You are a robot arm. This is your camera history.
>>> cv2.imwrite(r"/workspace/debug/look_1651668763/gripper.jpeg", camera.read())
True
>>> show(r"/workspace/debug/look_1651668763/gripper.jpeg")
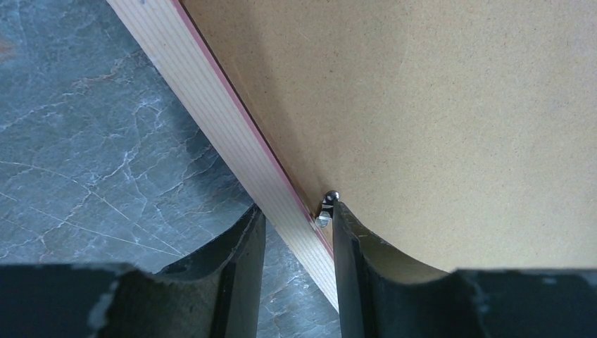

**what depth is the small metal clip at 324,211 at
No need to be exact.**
Around 157 millimetres.

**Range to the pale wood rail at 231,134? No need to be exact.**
Its depth is about 121 millimetres.

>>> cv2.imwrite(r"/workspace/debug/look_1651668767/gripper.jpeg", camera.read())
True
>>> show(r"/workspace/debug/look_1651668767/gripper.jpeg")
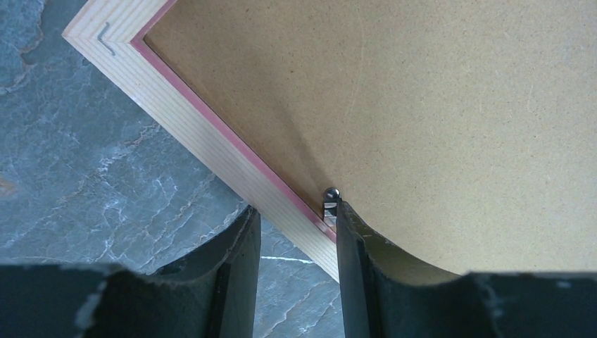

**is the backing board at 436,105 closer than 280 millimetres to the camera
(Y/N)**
Y.

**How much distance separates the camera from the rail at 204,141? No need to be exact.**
It's 127 millimetres away.

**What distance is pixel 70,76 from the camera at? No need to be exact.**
Maybe 123 millimetres.

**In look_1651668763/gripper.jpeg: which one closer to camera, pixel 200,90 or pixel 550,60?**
Pixel 200,90 is closest.

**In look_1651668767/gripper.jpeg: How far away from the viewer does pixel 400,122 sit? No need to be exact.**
I'd say 132 millimetres.

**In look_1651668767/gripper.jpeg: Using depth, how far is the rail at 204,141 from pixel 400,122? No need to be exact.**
About 84 millimetres.

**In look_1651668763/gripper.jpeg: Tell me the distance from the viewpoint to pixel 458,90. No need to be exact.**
Pixel 458,90 sits about 138 millimetres away.

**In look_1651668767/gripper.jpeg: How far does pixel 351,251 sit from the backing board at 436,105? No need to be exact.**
Around 75 millimetres, point to point.

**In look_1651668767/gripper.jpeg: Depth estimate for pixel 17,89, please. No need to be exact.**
124 millimetres.

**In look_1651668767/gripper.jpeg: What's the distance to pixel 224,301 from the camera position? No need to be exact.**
71 millimetres from the camera.

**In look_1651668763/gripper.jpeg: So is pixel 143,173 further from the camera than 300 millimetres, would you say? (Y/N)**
N.

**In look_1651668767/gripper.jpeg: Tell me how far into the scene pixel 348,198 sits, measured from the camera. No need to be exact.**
Approximately 150 millimetres.

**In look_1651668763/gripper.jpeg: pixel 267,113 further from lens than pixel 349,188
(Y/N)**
N.

